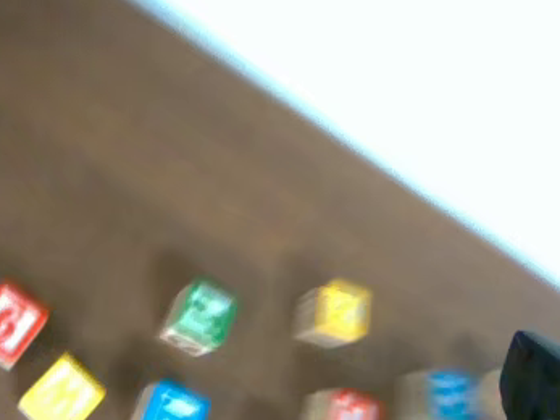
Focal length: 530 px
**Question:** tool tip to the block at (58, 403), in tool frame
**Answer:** left: 0.078 meters, down: 0.144 meters, forward: 0.121 meters

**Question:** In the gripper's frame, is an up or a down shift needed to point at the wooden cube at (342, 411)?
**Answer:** down

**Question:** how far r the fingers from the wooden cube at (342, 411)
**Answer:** roughly 0.259 meters

